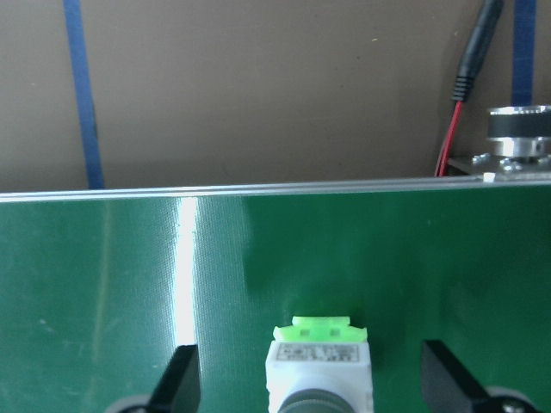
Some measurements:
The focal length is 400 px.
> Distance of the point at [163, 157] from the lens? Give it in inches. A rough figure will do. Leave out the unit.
9
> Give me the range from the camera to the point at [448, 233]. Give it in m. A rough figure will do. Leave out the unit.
0.16
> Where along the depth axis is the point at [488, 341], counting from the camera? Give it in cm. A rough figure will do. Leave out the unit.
16
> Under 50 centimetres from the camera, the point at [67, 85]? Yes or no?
Yes.
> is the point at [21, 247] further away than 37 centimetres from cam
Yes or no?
No.
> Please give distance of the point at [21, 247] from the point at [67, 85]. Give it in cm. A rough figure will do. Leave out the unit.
11
